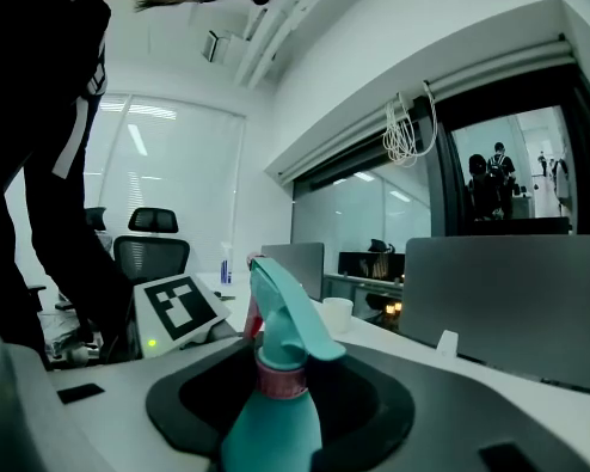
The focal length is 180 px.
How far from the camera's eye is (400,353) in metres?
0.317

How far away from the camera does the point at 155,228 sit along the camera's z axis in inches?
42.27

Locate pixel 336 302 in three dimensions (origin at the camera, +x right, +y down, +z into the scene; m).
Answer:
(0.111, 0.176, 0.457)

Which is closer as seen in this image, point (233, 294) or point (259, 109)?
point (233, 294)

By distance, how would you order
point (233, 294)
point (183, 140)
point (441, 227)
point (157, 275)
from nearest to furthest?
point (441, 227) < point (233, 294) < point (157, 275) < point (183, 140)

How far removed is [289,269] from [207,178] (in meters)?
1.145

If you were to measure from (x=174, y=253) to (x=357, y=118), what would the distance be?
4.778 feet

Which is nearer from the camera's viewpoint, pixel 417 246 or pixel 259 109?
pixel 417 246

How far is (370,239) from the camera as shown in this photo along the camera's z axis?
4.828ft

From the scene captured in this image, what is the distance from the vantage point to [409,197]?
1102 millimetres

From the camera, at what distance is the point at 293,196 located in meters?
1.873

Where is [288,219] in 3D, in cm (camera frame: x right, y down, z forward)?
(-6.6, -17.1, 184.2)

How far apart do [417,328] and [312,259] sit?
48.3cm

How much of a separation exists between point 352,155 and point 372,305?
4.161ft

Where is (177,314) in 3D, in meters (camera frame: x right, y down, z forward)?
(-0.096, 0.064, 0.123)

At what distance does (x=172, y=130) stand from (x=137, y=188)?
605 millimetres

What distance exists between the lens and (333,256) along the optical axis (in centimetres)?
186.0

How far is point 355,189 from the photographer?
1.520m

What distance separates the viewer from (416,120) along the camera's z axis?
804 mm

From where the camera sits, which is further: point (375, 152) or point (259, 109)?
point (259, 109)

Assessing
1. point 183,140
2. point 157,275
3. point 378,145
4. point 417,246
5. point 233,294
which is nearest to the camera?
point 417,246

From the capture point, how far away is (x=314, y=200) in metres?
1.863

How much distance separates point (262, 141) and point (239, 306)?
1.664 m
